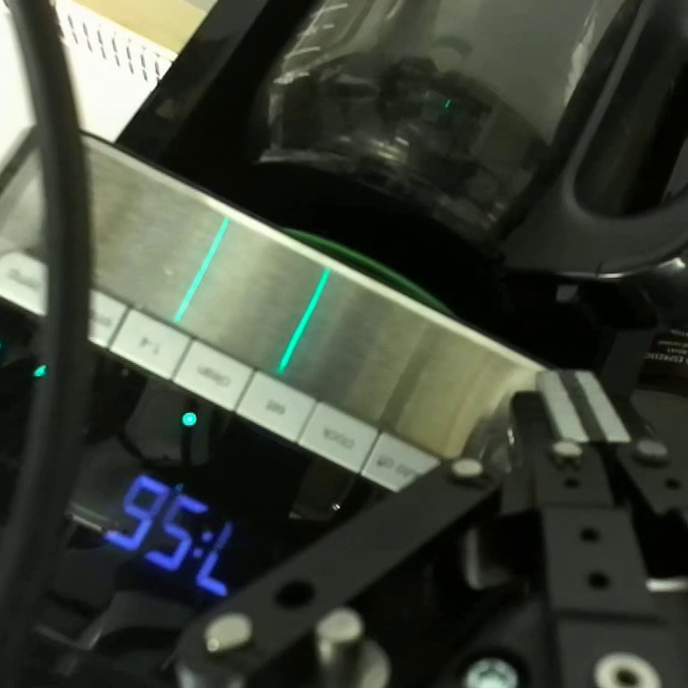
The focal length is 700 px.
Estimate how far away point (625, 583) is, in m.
0.088
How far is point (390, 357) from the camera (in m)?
0.167
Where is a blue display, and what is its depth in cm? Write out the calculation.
Pixel: (147, 490)
Edges: (163, 569), (197, 501)
Apparent size = √((197 − 163)² + (569 − 501)²) = 76 px
Actual size ≈ 1.6 cm
Depth = focal length × actual size ÷ apparent size = 700 × 1.6 ÷ 76 = 14.7 cm
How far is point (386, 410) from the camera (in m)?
0.163
